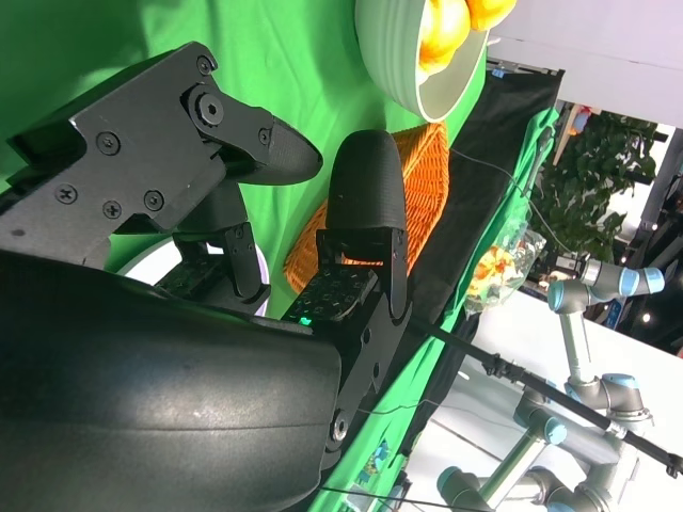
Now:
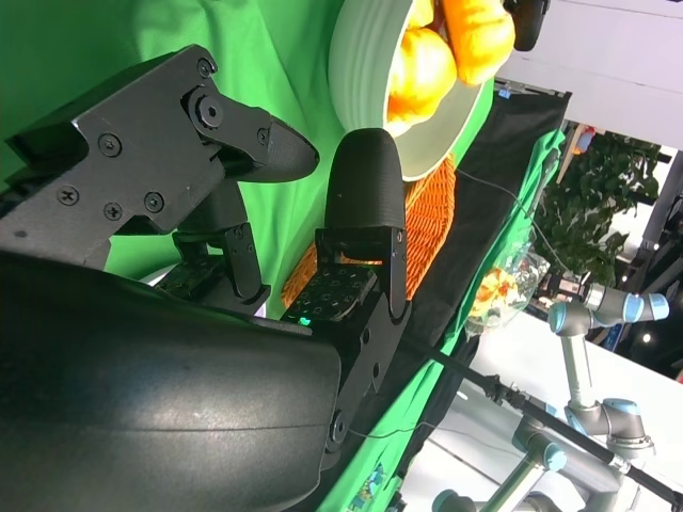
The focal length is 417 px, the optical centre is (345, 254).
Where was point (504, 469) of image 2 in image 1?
[506, 445]
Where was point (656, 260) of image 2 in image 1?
[655, 240]
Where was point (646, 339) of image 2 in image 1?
[645, 319]
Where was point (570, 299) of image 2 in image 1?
[567, 275]
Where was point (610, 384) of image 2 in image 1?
[609, 360]
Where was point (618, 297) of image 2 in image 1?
[614, 271]
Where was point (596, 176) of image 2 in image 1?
[592, 157]
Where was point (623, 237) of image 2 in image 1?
[621, 217]
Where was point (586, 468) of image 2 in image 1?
[586, 442]
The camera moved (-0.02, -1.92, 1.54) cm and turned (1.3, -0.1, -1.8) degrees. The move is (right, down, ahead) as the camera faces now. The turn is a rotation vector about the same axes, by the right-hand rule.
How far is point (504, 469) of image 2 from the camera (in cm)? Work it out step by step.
Match in image 1: (506, 445)
Lens distortion: small
Corrected for the turn = (506, 445) rotated by (-1.3, 0.1, 1.8) degrees = (502, 462)
Shift in y = 462 - 469 = -7 px, too small to triangulate
Estimated depth: about 158.1 cm
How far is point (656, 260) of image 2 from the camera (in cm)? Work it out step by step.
Match in image 1: (655, 240)
Lens distortion: small
Corrected for the turn = (655, 240) rotated by (-1.3, 0.1, 1.8) degrees = (656, 259)
Shift in y = 259 - 260 = -1 px, too small to triangulate
Estimated depth: about 454.5 cm
